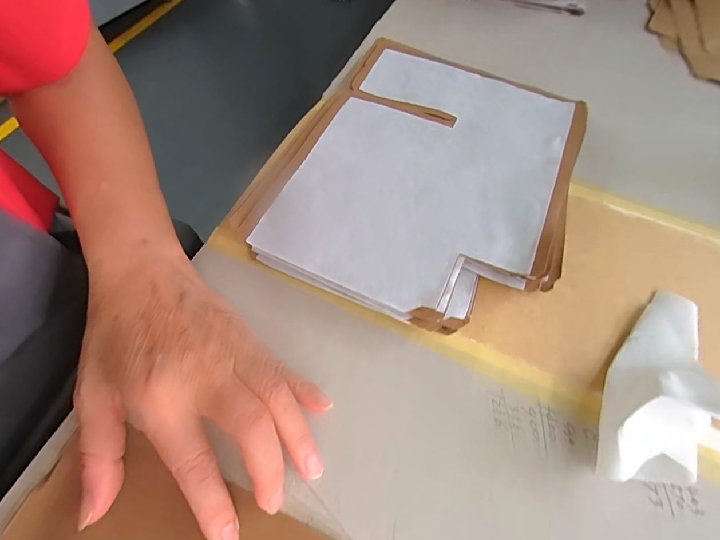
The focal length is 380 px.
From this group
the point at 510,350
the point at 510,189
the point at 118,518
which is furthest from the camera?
the point at 510,189

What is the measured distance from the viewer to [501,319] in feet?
0.849

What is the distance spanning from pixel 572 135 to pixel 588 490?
0.257m

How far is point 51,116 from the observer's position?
25.1cm

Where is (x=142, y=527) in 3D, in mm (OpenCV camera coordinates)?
(-113, 134, 197)

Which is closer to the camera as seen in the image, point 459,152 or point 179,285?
point 179,285

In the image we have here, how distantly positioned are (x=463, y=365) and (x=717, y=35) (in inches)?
18.14

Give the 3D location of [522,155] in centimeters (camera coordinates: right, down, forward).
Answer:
(12.7, -8.9, 29.5)

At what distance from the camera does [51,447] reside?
21.7 centimetres

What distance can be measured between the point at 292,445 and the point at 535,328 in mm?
174

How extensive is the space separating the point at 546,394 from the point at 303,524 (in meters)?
0.161

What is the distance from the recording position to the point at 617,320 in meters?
0.260

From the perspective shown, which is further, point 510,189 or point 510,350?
point 510,189

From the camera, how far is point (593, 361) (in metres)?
0.247

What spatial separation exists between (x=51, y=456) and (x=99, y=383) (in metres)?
0.060

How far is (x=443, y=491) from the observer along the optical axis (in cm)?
21.4

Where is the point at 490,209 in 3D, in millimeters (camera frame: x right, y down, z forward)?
(94, -44, 273)

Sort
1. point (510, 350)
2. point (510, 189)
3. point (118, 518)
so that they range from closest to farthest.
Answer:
point (118, 518) → point (510, 350) → point (510, 189)

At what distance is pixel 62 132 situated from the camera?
249 mm

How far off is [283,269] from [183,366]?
0.311ft

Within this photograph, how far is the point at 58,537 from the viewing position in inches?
7.63

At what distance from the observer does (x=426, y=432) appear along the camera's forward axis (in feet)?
0.750

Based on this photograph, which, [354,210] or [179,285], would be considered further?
[354,210]
